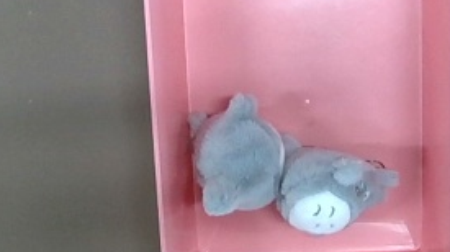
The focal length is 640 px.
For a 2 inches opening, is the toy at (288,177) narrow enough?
no
